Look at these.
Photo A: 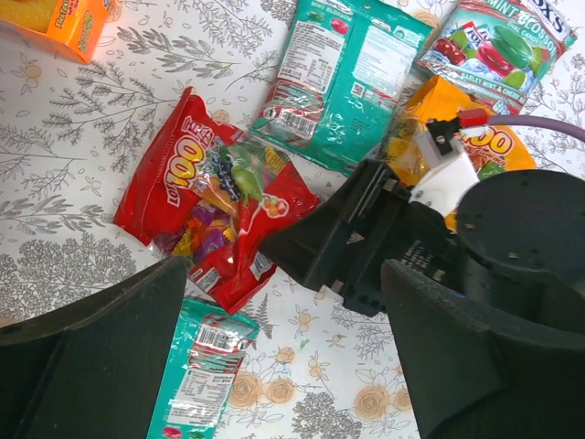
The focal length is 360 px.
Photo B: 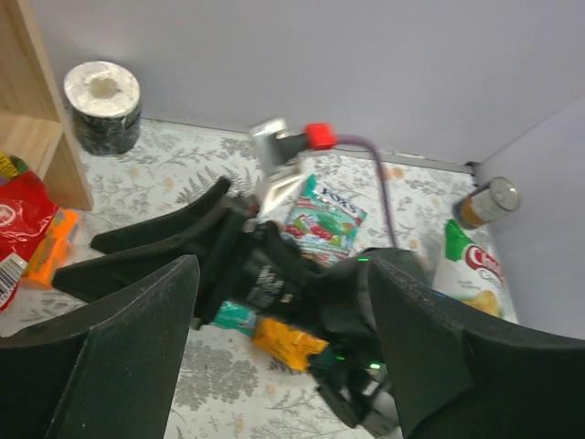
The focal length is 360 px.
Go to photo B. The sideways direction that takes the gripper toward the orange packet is left.
